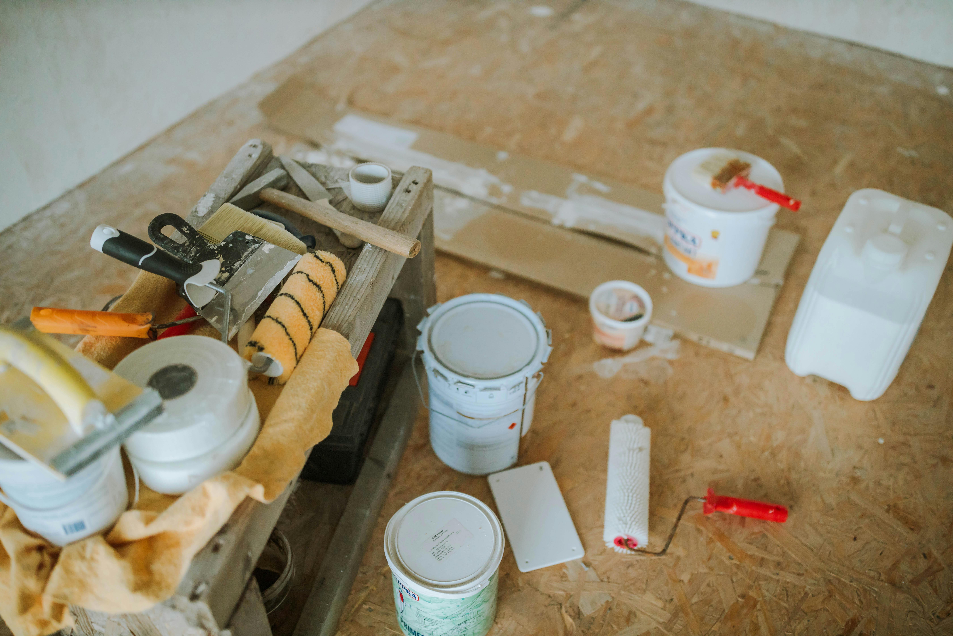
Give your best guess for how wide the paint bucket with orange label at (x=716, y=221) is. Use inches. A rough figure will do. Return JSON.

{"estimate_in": 11}

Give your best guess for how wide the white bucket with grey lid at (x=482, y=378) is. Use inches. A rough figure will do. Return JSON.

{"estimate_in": 7}

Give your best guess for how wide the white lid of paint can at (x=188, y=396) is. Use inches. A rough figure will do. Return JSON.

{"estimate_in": 6}

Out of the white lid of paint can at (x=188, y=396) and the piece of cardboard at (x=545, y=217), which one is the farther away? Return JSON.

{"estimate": "piece of cardboard"}

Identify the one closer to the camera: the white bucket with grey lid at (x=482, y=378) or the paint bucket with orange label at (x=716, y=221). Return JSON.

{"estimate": "white bucket with grey lid"}

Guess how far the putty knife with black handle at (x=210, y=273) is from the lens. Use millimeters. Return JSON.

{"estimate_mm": 1100}

